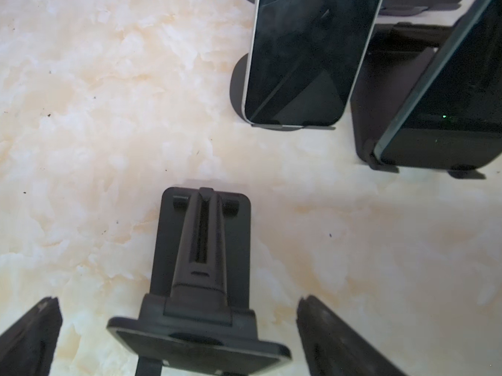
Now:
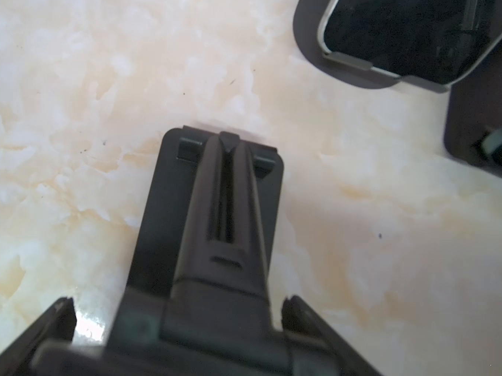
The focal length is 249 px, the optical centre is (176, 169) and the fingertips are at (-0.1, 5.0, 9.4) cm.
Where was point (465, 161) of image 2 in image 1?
[371, 166]
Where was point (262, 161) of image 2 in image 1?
[230, 204]
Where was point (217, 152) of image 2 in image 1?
[197, 203]
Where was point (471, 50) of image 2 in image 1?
[338, 101]
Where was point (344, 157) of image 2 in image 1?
[290, 185]
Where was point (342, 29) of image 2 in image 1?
[254, 109]
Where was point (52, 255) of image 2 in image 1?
[97, 317]
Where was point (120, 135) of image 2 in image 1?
[127, 213]
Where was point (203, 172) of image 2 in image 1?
[187, 218]
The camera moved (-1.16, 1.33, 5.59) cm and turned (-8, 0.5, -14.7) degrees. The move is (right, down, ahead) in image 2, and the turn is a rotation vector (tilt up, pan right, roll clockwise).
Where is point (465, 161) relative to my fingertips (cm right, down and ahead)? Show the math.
In image 1: (371, 166)
Lens distortion: small
Without the rotation = (371, 166) rotated by (8, -0.5, 14.7) degrees = (366, 181)
Disparity in x = 366 - 465 = -99 px
Pixels from centre = 366 - 176 = 190 px
Depth = (focal length × move right - pixels from centre × move ahead) / disparity = (249 × (-1.16) - 190 × 5.59) / (-99) = (-288.84 - 1062.1) / (-99) = -1350.94 / (-99) = 13.6 cm
Right of the camera = (x - centre x) × depth / focal length = (465 - 176) × 13.6 / 249 = 15.8 cm
Down from the camera = (y - centre y) × depth / focal length = (161 - 169) × 13.6 / 249 = -0.4 cm
From the fingertips = (right, down, depth) - fingertips = (15.8, -0.4, 13.6) - (-0.1, 5.0, 9.4) = (15.9, -5.4, 4.2) cm
Would closing now pinch that exact spot? no
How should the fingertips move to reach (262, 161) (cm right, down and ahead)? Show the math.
In image 1: (230, 204)
Lens distortion: small
Without the rotation = (230, 204) rotated by (8, -0.5, 14.7) degrees = (221, 181)
Disparity in x = 221 - 262 = -41 px
Pixels from centre = 221 - 176 = 45 px
Depth = (focal length × move right - pixels from centre × move ahead) / disparity = (249 × (-1.16) - 45 × 5.59) / (-41) = (-288.84 - 251.55) / (-41) = -540.39 / (-41) = 13.2 cm
Right of the camera = (x - centre x) × depth / focal length = (262 - 176) × 13.2 / 249 = 4.6 cm
Down from the camera = (y - centre y) × depth / focal length = (161 - 169) × 13.2 / 249 = -0.4 cm
From the fingertips = (right, down, depth) - fingertips = (4.6, -0.4, 13.2) - (-0.1, 5.0, 9.4) = (4.7, -5.4, 3.8) cm
Would closing now pinch that exact spot? no
